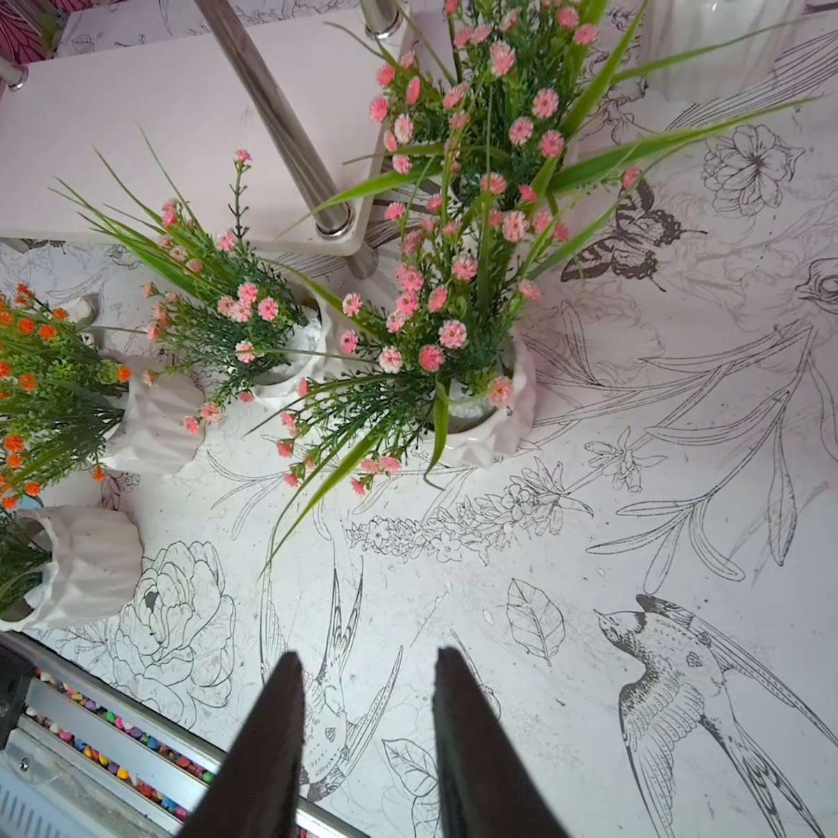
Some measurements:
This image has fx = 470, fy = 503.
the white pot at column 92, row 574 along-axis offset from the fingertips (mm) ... 216
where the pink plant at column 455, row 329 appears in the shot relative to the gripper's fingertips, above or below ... above
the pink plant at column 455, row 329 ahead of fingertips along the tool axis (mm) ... 128
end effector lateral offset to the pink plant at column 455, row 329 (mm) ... 36 to the right
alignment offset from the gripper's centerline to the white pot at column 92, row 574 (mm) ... 219 to the left and 186 down
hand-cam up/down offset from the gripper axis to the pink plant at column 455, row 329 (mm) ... 28 up
